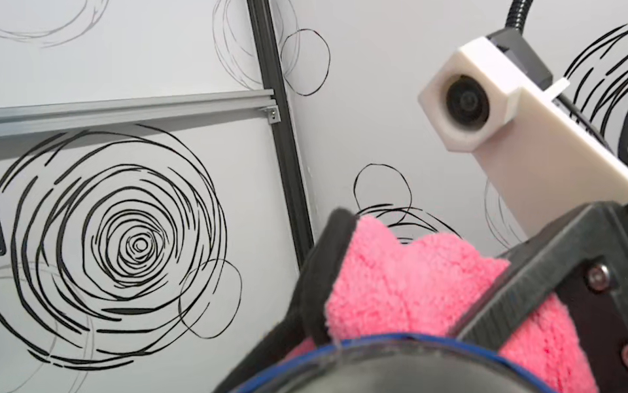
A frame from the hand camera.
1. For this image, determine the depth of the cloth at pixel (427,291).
11.0 centimetres
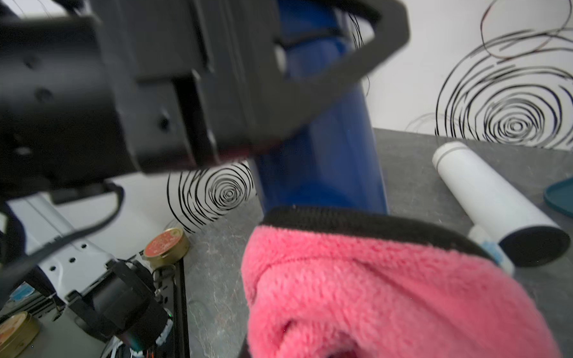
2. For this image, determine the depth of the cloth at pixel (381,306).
5.3 centimetres
